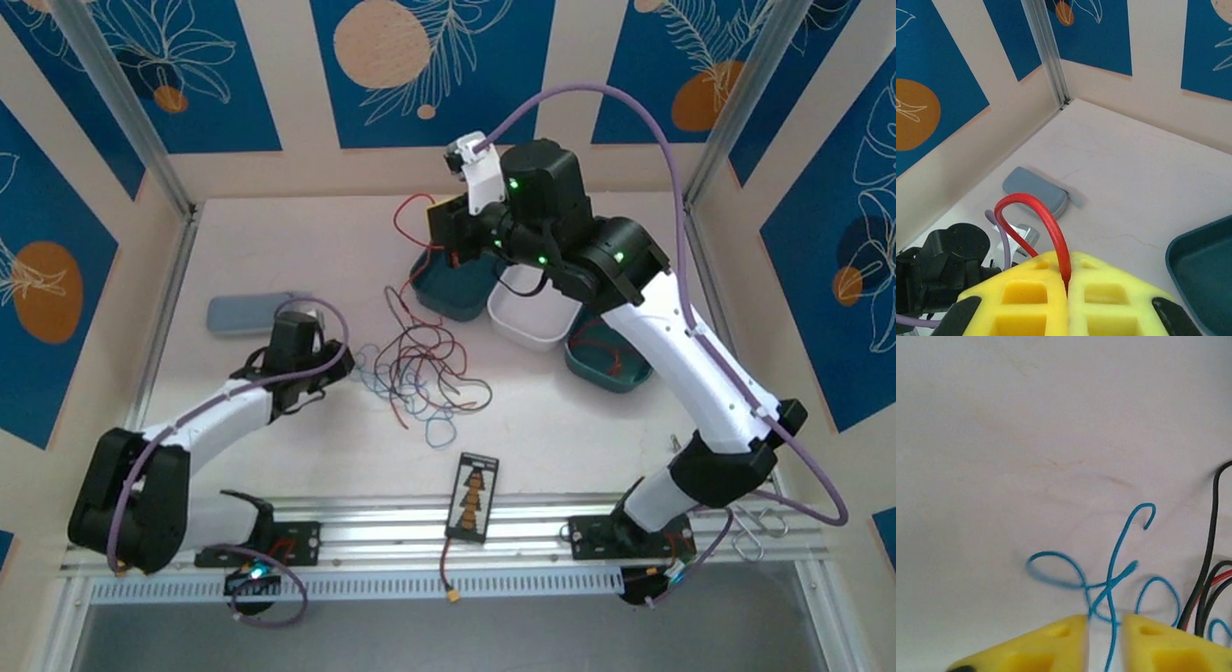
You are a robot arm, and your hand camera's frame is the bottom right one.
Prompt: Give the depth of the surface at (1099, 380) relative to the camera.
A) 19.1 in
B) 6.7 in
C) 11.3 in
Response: B

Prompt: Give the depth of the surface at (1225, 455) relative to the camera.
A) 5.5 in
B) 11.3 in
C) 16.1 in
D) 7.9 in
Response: D

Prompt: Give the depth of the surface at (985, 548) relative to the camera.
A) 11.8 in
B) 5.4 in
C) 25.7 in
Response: B

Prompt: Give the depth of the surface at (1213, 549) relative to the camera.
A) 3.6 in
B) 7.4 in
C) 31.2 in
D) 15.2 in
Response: B

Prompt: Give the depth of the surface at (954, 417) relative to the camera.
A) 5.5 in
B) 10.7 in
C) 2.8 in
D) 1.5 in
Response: A

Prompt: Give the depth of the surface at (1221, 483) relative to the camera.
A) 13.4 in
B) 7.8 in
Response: B

